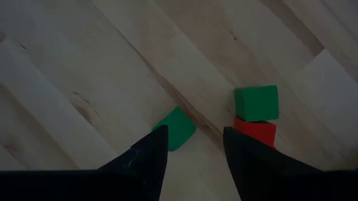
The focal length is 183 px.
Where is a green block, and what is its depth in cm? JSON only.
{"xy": [176, 128], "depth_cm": 17.6}
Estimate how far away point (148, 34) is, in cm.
18.8
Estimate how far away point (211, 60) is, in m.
0.188
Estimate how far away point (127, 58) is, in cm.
19.1
